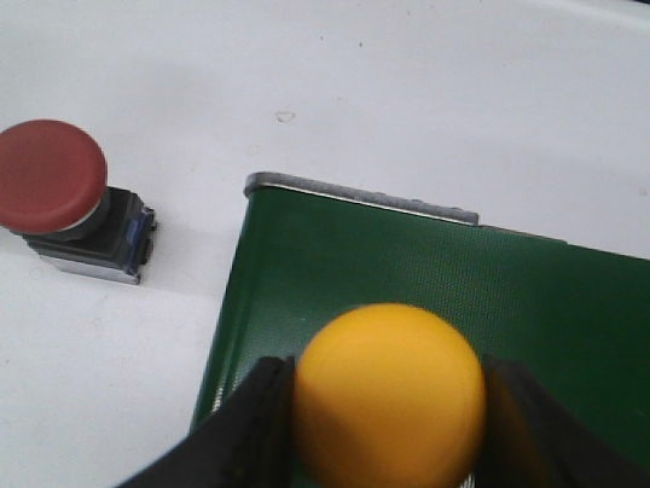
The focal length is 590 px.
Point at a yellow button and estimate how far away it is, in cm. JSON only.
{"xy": [390, 395], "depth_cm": 11.4}
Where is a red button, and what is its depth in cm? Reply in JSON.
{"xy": [52, 163], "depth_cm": 18.7}
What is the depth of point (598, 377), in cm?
19.5
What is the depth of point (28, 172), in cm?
18.5
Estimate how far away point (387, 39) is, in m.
0.31
